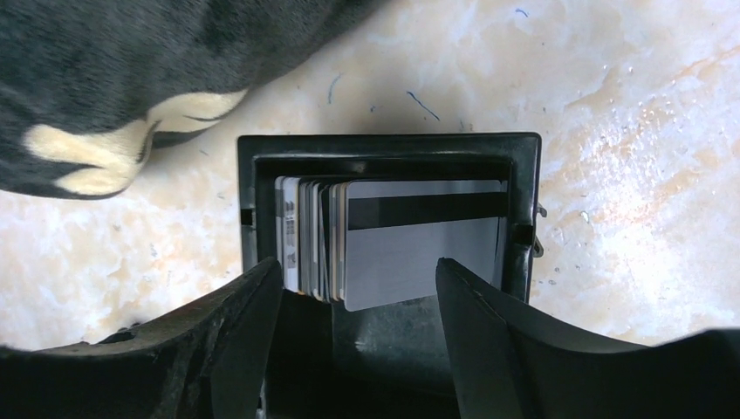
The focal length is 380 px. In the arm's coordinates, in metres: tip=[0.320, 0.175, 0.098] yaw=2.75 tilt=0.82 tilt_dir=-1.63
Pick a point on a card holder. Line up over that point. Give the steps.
Card holder: at (371, 351)
Where the gripper would land: (360, 264)
Gap right in the picture ~ -0.023 m, after correcting for the viewing angle (in raw pixels, the point is right of the landing spot)
Gap up in the picture ~ -0.079 m
Picture right, in the arm's axes = (cos(yaw), sin(yaw)) = (cos(2.75), sin(2.75)) = (-0.924, 0.382)
Picture up, in the arm's axes = (-sin(yaw), cos(yaw)) = (-0.382, -0.924)
Move = gap right * picture right + gap up * picture up = -0.023 * (-0.924, 0.382) + (-0.079) * (-0.382, -0.924) = (0.051, 0.064) m
Target = tip + move = (0.320, 0.175) + (0.051, 0.064) = (0.371, 0.239) m
Distance to move = sqrt(0.051**2 + 0.064**2) = 0.082 m
Lined up before the move (within 0.02 m)? 0.082 >= 0.02, so no
